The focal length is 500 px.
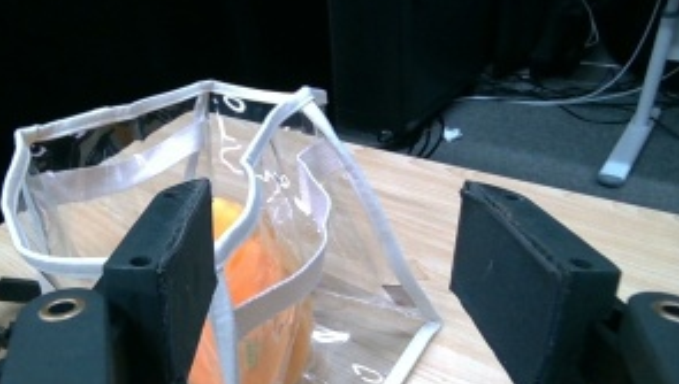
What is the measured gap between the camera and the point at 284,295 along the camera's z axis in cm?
23.9

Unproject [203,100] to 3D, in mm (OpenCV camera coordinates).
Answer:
(-123, -83, 446)

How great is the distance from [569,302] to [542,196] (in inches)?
18.52

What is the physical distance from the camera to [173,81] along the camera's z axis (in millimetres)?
1381

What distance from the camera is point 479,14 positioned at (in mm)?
1902

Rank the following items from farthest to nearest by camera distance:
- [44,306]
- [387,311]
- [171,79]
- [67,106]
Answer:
[171,79], [67,106], [387,311], [44,306]

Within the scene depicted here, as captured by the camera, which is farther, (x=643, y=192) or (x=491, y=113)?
(x=491, y=113)

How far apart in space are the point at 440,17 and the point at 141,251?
1.731 metres

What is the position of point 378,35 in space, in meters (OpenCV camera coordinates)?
(0.113, -0.466, 1.517)

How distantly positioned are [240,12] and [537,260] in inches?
60.16

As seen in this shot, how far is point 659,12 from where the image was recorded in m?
1.680

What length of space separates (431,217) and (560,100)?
1.621m

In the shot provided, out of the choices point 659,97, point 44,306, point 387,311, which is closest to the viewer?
point 44,306

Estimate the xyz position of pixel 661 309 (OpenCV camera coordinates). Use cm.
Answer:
(4.3, 1.6, 7.1)

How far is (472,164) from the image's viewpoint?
167.2 centimetres

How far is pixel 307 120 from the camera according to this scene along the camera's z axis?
32.9 cm

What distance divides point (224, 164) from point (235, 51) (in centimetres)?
115.7

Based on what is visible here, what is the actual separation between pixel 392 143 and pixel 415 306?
4.575 feet

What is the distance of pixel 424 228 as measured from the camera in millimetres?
496

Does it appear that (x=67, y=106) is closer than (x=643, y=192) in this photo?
Yes

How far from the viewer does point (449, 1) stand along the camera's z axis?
167.7cm

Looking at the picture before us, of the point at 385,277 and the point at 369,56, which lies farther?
the point at 369,56

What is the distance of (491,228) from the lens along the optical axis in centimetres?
9.2
